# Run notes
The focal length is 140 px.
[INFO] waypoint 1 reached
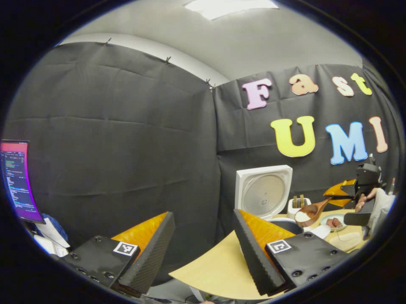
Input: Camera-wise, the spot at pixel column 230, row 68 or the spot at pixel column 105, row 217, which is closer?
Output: spot at pixel column 105, row 217
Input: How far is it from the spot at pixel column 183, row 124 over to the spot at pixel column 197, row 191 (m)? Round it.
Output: 0.59
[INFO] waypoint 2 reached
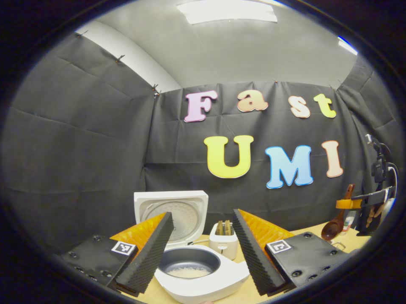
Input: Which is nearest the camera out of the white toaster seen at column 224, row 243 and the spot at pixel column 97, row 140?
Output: white toaster seen at column 224, row 243
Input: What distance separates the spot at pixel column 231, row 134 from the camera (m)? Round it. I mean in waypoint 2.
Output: 0.95
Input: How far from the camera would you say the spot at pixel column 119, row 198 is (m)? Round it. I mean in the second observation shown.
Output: 0.78
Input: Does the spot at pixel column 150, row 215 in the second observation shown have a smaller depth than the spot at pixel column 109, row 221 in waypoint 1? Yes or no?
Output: Yes
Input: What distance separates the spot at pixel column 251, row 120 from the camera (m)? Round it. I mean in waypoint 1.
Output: 1.09
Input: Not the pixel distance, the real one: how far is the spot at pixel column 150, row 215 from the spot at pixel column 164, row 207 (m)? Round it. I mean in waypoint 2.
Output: 0.06
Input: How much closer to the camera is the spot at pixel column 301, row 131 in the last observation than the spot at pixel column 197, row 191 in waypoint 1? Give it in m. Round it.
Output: 0.25
